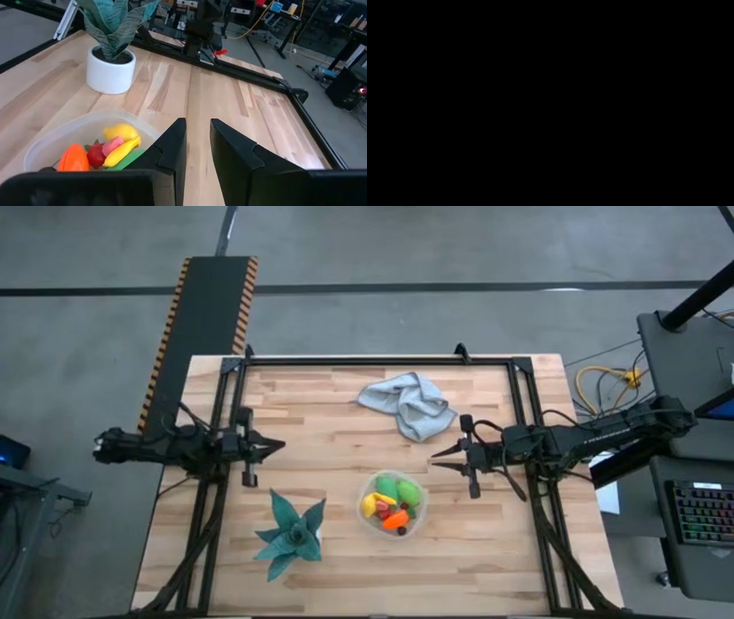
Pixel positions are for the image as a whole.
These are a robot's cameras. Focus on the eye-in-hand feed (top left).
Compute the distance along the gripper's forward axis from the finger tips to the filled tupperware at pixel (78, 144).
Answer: Close to 14.3 cm.
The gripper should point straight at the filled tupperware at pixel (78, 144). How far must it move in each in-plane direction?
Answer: Needs 15.6 cm to the left and 11.1 cm down to point at the filled tupperware at pixel (78, 144).
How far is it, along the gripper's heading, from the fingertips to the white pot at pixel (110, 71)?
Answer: 30.1 cm ahead.
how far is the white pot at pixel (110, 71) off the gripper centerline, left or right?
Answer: My estimate is 15.6 cm to the left.
